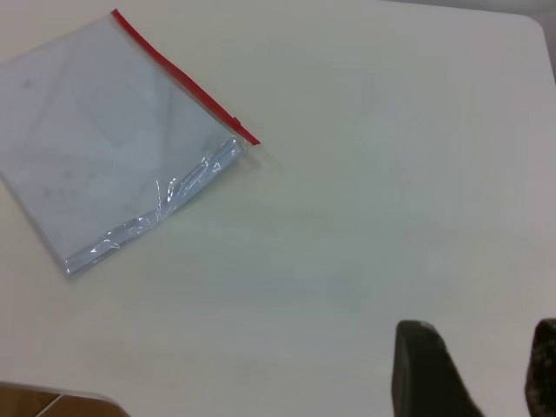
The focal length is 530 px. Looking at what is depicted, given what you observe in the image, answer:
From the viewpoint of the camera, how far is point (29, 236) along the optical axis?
527mm

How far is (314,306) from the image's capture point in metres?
0.490

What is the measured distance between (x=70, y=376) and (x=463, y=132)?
1.553 ft

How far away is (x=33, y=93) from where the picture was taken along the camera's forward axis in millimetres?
623

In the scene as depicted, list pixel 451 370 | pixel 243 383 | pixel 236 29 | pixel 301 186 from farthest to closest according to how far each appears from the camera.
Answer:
1. pixel 236 29
2. pixel 301 186
3. pixel 243 383
4. pixel 451 370

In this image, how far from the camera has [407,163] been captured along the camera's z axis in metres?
0.576

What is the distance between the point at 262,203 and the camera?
54.8 centimetres

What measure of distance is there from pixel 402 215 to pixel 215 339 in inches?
8.85

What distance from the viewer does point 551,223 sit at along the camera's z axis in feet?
1.768

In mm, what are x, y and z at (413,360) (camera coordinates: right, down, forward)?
(27, 28, 102)

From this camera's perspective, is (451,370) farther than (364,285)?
No

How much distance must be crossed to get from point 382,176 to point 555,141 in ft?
0.667

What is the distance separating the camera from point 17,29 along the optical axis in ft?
2.235

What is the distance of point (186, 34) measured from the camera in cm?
68.1

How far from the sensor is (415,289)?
50.0cm

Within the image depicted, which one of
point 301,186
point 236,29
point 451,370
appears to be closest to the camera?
point 451,370

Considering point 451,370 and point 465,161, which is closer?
point 451,370

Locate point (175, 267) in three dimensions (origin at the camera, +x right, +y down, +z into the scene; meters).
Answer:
(-0.094, 0.052, 0.510)

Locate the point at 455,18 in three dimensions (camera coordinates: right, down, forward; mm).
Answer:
(240, -256, 701)

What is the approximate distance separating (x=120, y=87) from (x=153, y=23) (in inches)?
4.67

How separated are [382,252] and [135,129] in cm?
30.3

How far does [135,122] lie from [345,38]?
286mm
